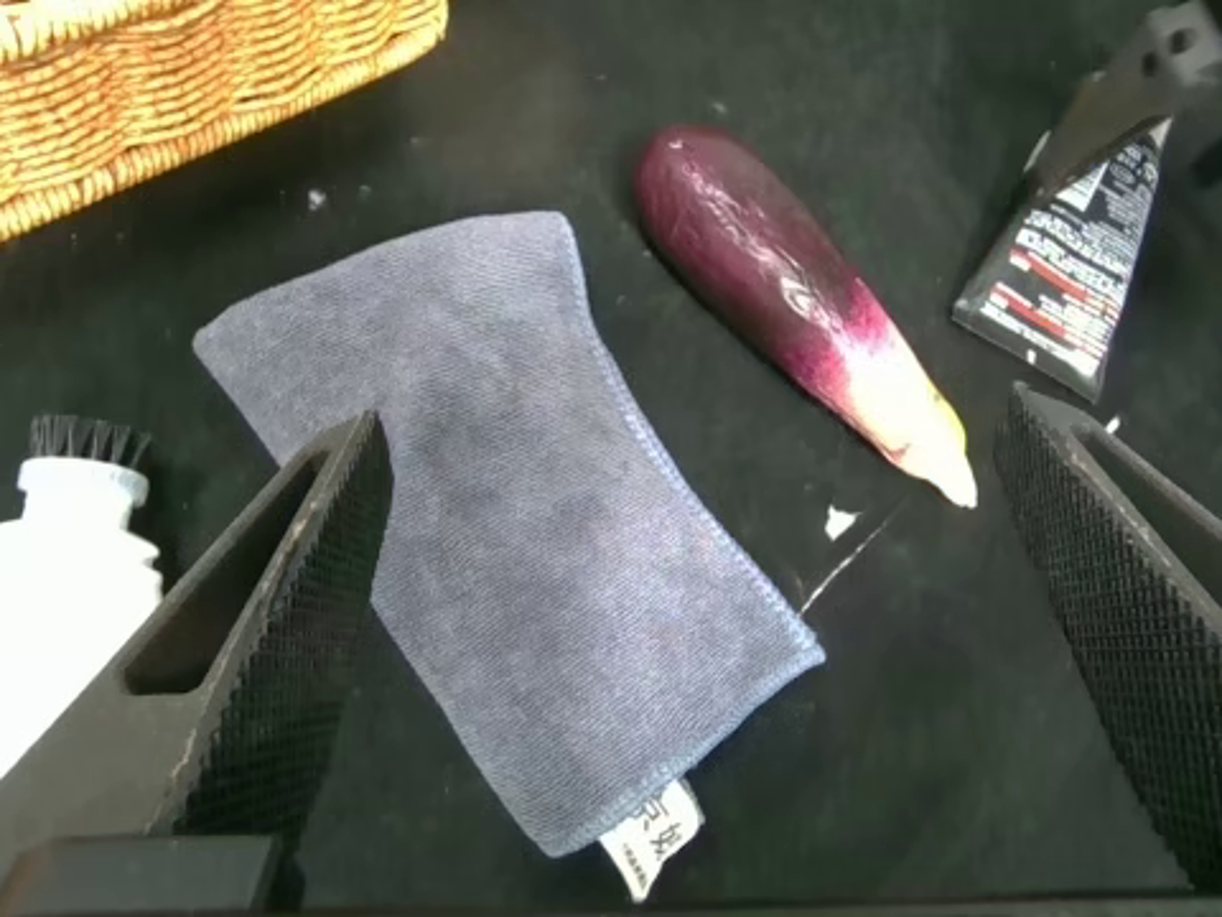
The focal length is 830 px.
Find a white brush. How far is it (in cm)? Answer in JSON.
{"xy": [44, 599], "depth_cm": 18.0}
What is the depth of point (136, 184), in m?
0.243
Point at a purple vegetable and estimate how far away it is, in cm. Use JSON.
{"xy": [795, 304], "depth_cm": 27.2}
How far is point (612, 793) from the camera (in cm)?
21.1
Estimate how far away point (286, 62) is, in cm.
24.4
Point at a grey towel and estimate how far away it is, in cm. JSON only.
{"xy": [464, 510], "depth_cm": 22.0}
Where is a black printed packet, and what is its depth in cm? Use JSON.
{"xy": [1073, 243], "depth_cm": 33.2}
